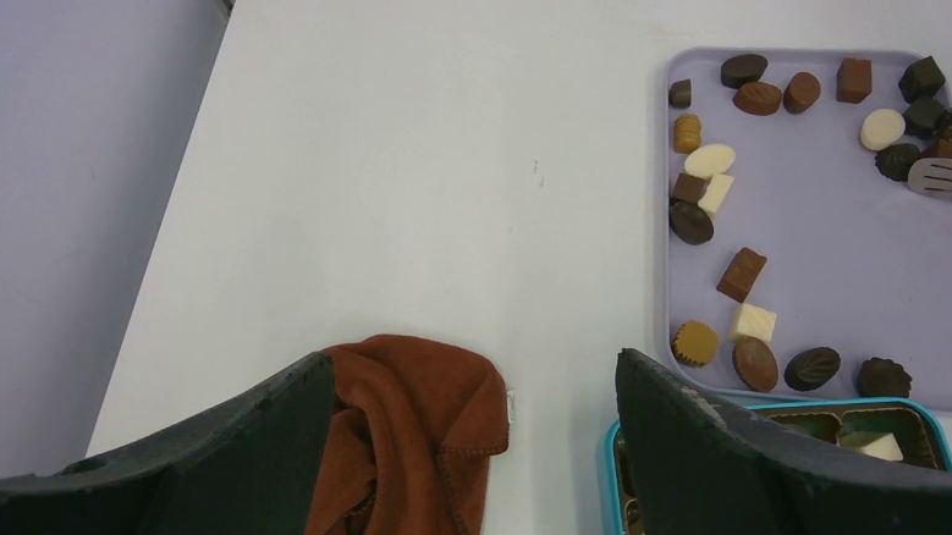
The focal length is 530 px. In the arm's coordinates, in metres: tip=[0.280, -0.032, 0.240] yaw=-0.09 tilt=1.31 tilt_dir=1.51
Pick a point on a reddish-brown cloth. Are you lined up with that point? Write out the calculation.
Reddish-brown cloth: pixel (419, 420)
Where the gripper would land, going straight down: (512, 461)
Gap right in the picture ≈ -0.063 m
Gap up in the picture ≈ 0.026 m
Picture right, in the arm's axes = (cos(yaw), sin(yaw)) = (cos(-0.09), sin(-0.09)) = (0.996, -0.090)
Picture up, in the arm's axes = (-sin(yaw), cos(yaw)) = (0.090, 0.996)
Move = gap right × picture right + gap up × picture up = -0.063 × (0.996, -0.090) + 0.026 × (0.090, 0.996) = (-0.060, 0.032) m
Goal = tip + move = (0.280, -0.032) + (-0.060, 0.032) = (0.220, 0.000) m
Distance to move = √((-0.060)² + 0.032²) = 0.068 m
Lined up (within 0.02 m)? 0.068 ≥ 0.02, so no
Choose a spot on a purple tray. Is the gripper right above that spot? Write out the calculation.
Purple tray: pixel (873, 286)
Where the gripper would land, going straight down: (512, 461)
Gap right in the picture ≈ 0.262 m
Gap up in the picture ≈ 0.113 m
Picture right, in the arm's axes = (cos(yaw), sin(yaw)) = (cos(-0.09), sin(-0.09)) = (0.996, -0.090)
Picture up, in the arm's axes = (-sin(yaw), cos(yaw)) = (0.090, 0.996)
Move = gap right × picture right + gap up × picture up = 0.262 × (0.996, -0.090) + 0.113 × (0.090, 0.996) = (0.271, 0.089) m
Goal = tip + move = (0.280, -0.032) + (0.271, 0.089) = (0.551, 0.057) m
Distance to move = √(0.271² + 0.089²) = 0.285 m
Lined up (within 0.02 m)? 0.285 ≥ 0.02, so no
